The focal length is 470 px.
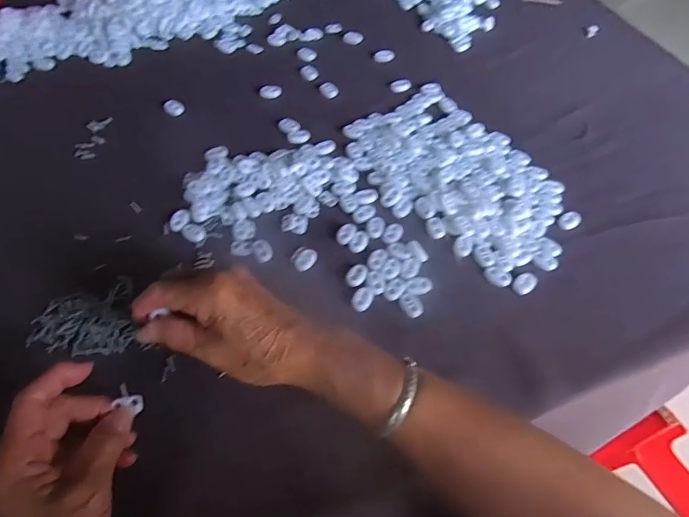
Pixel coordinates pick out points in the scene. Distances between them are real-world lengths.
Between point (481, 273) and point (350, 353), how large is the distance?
19.1cm

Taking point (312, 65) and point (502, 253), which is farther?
point (312, 65)

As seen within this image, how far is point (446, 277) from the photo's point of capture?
437 mm

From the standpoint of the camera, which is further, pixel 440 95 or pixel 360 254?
pixel 440 95

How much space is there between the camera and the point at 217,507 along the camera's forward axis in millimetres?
347

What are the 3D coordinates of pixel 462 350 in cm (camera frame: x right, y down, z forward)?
(9.8, 7.7, 40.4)

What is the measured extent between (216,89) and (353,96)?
0.16 m

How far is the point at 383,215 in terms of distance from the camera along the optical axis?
47.5 cm

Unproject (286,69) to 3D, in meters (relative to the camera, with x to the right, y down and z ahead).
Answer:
(-0.072, -0.234, 0.580)

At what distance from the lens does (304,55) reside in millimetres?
603

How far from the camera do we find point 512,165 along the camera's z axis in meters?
0.53

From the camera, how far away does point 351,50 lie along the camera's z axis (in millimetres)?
628

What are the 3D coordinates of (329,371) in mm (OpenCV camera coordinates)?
(-10, 72, 300)

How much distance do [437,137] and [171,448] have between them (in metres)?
0.41

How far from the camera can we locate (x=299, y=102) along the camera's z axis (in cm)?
54.9

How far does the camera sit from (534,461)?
284 mm

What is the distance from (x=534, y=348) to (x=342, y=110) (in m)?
0.33

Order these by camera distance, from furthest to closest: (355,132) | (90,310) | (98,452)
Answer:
(355,132) → (90,310) → (98,452)

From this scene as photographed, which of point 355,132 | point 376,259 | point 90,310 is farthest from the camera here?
point 355,132

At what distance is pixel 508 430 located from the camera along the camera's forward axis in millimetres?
297

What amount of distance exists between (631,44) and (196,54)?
1.988ft

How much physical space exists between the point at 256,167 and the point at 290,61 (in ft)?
0.64

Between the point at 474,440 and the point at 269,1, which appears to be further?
the point at 269,1
